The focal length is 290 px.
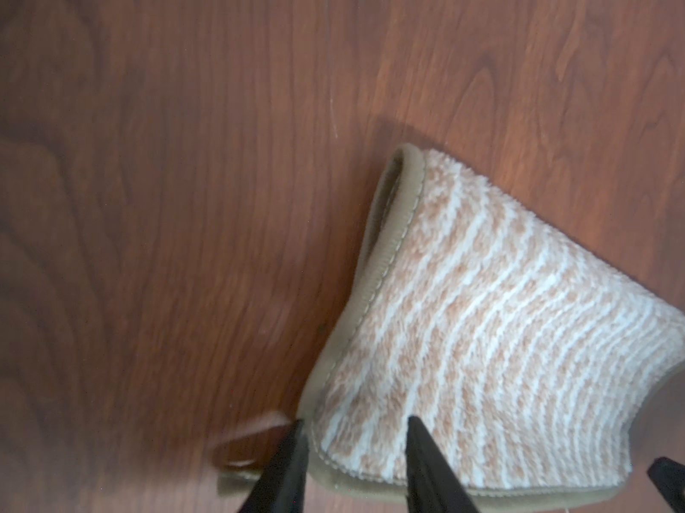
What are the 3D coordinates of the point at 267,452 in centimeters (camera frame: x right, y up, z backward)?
(-2.7, -6.8, -10.6)

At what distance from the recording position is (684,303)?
0.20 meters

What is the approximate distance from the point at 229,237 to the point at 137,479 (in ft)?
0.25

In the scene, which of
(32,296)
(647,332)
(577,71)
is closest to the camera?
(32,296)

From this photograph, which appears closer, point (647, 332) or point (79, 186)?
point (79, 186)

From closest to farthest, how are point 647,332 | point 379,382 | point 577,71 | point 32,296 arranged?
point 32,296 → point 379,382 → point 577,71 → point 647,332

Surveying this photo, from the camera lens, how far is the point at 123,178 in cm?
8.3

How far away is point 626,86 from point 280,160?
7.57 inches

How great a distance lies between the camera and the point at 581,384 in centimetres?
15.5

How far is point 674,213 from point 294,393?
26.5cm

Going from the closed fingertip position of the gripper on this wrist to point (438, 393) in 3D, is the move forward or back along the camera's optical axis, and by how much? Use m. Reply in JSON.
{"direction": "forward", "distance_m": 0.020}

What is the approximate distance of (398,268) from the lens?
0.10 meters

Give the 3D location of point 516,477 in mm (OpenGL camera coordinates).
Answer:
(83, -99, -130)

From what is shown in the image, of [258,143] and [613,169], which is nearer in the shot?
[258,143]

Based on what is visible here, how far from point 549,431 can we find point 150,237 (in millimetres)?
199

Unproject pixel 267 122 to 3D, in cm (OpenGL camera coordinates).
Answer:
(-2.3, 3.9, -9.2)

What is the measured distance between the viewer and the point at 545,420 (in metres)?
0.14

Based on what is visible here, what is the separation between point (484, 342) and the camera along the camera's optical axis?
0.397 feet

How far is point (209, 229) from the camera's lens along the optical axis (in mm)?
91

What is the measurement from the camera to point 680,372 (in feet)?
0.69

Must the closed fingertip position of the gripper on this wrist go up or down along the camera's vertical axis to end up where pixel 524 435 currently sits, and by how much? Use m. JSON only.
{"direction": "down", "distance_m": 0.032}

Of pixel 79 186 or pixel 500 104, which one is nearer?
pixel 79 186

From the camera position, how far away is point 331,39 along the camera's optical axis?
0.313 feet

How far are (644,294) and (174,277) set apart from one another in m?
0.26

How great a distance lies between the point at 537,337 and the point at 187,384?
0.491 ft

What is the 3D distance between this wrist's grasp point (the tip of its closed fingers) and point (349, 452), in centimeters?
1.6

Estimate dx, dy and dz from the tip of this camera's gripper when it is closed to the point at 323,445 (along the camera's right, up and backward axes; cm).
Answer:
(-1.3, -1.0, -0.6)
